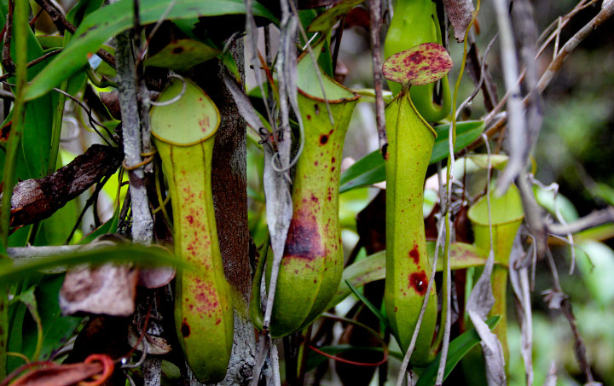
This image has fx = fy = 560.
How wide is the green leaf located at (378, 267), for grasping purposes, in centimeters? about 1.6cm
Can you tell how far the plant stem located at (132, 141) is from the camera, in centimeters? about 25.2cm
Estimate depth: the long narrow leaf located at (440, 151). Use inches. about 13.1in
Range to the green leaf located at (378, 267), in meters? about 0.332m
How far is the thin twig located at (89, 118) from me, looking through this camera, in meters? about 0.291m
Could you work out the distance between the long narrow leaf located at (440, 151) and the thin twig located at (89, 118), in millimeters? about 196mm
